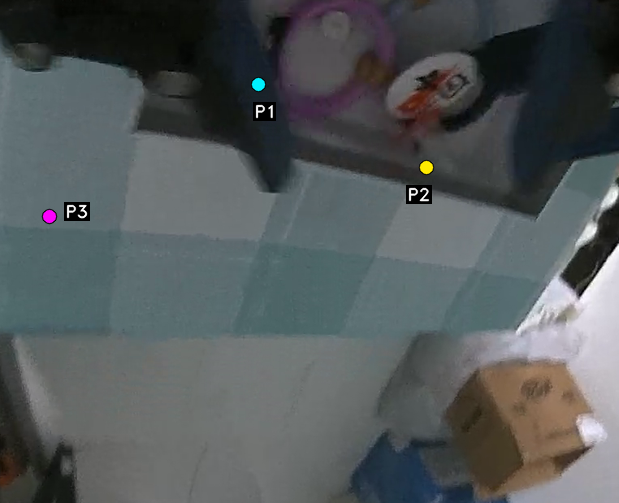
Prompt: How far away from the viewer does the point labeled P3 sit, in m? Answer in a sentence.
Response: In camera coordinates, the point labeled P3 has a depth of 0.205 m.

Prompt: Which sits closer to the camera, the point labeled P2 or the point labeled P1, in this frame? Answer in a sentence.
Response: Looking at the point labeled P2 and the point labeled P1, the camera sits closer to the point labeled P1.

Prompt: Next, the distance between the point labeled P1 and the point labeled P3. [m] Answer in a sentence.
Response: The distance from the point labeled P1 to the point labeled P3 is 0.153 m.

